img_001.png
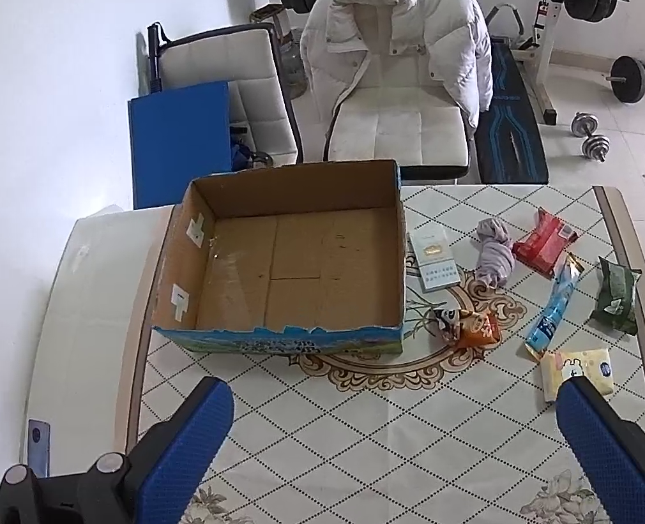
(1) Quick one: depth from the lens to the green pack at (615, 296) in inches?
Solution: 18.0
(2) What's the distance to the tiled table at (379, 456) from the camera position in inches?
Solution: 18.3
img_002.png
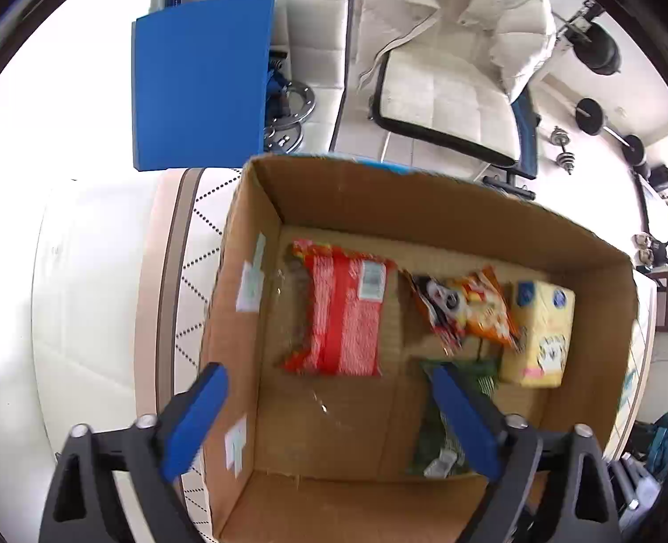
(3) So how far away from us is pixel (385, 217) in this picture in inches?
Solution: 7.6
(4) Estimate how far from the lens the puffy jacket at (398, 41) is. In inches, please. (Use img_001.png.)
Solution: 43.3
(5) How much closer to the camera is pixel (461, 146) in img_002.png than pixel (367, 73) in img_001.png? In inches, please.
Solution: 24.1
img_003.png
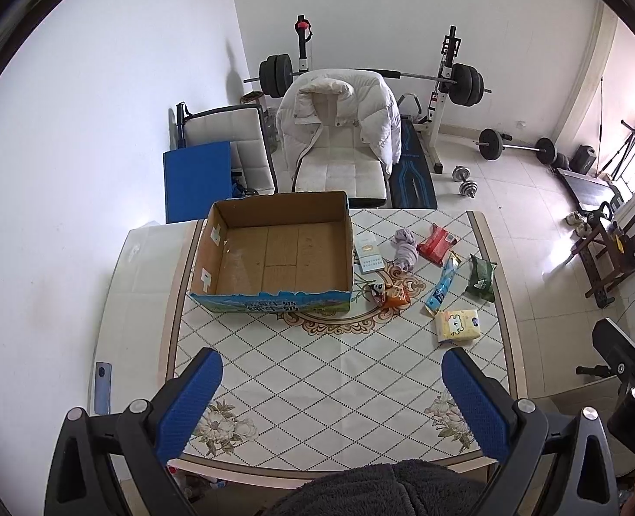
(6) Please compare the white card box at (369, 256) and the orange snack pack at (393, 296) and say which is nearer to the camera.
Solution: orange snack pack
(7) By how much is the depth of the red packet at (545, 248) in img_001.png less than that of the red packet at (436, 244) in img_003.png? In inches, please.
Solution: 3.7
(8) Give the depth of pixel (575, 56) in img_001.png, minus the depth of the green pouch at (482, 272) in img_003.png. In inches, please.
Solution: 47.7
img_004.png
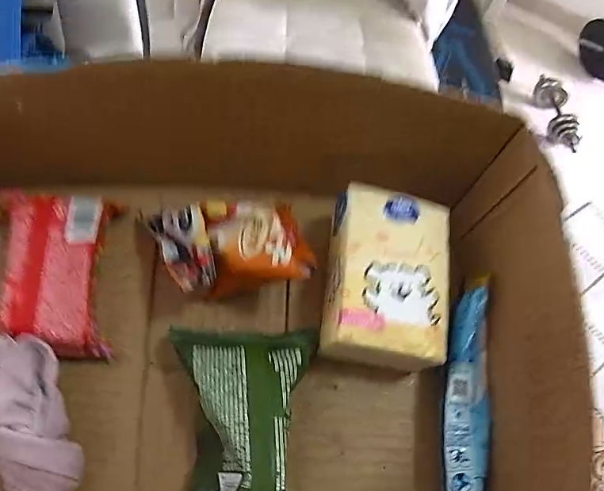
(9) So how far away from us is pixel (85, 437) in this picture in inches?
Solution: 9.2
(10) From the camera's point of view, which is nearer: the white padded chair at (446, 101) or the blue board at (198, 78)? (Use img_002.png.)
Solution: blue board
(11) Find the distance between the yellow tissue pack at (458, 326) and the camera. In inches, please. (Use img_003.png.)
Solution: 19.4
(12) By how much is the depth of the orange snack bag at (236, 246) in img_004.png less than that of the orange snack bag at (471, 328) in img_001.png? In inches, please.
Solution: 8.6
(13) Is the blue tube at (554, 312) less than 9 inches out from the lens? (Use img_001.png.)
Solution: No
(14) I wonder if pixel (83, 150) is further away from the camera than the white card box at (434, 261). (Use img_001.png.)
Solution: Yes
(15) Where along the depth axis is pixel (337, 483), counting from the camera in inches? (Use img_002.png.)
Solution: 8.0
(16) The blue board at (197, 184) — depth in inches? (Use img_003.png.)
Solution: 40.0
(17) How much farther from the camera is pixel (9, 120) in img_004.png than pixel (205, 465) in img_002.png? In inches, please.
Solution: 5.0
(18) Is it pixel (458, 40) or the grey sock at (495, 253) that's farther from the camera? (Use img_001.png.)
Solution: pixel (458, 40)
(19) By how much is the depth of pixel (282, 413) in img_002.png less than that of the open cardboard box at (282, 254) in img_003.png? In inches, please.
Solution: 17.6
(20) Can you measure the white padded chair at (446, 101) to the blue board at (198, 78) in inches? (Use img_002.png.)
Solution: 24.4
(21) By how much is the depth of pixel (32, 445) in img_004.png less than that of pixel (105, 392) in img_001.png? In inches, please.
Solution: 15.7
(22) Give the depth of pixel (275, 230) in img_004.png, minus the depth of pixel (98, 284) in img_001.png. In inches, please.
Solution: -17.4
